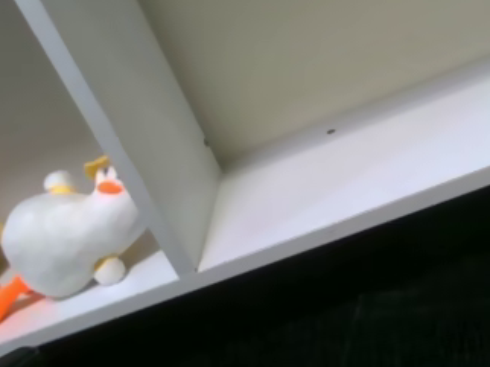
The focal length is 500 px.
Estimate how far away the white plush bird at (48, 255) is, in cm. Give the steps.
Real size ≈ 7.4 cm
Opposite edges: (28, 198), (63, 295)
Size in pixels = √((63 − 28)² + (295 − 198)²) = 103 px
Depth = focal length × real size / size in pixels = 500 × 7.4 / 103 = 35.9 cm
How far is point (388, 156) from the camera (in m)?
0.363
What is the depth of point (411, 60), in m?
0.473
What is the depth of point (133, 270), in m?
0.361
